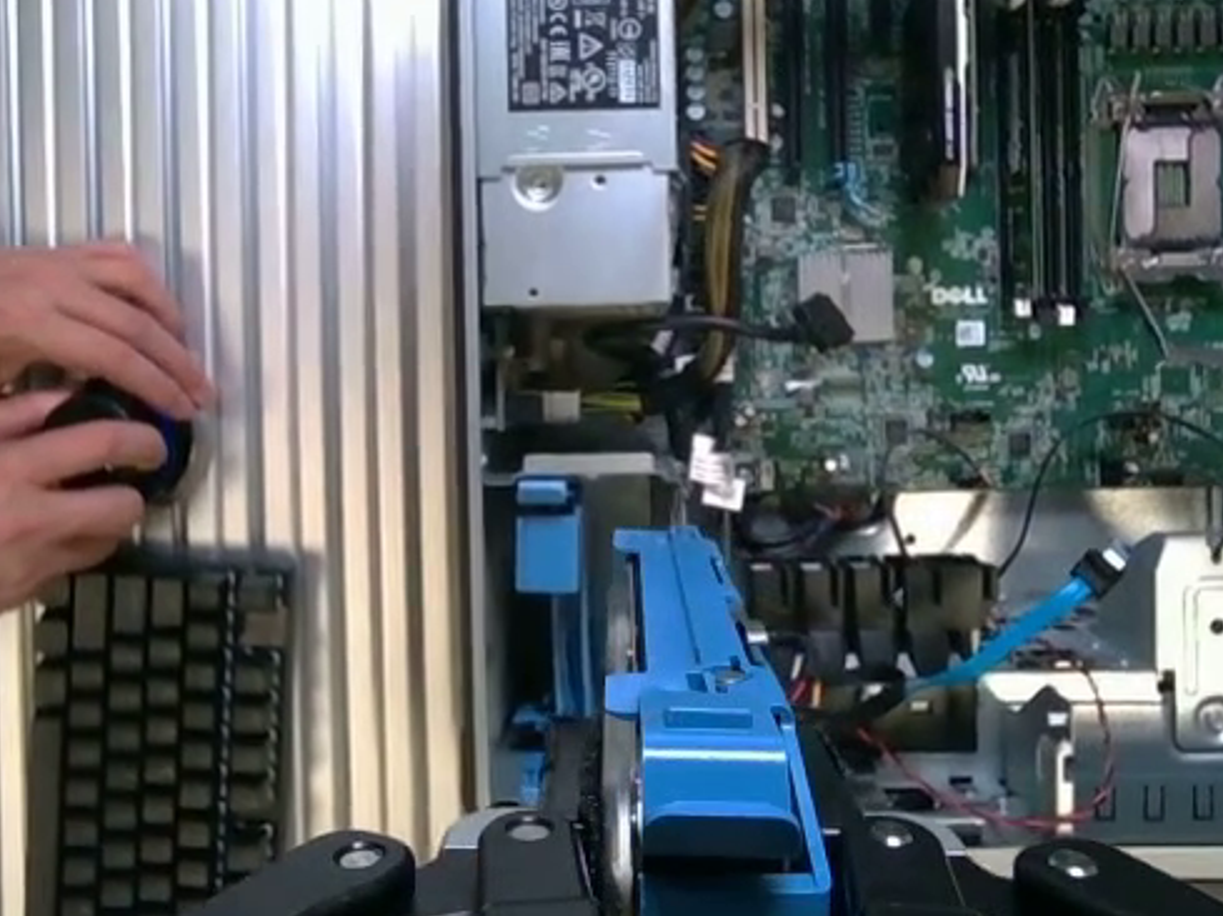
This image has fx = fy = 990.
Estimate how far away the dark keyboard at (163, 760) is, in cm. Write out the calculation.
True size ≈ 12.3 cm
Edges: (30, 755), (280, 766)
Size in pixels = √((280 - 30)² + (766 - 755)²) = 250 px
Distance = focal length × true size / size in pixels = 990 × 12.3 / 250 = 48.7 cm
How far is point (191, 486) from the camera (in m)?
0.504
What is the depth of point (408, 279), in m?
0.501
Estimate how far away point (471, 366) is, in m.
0.326
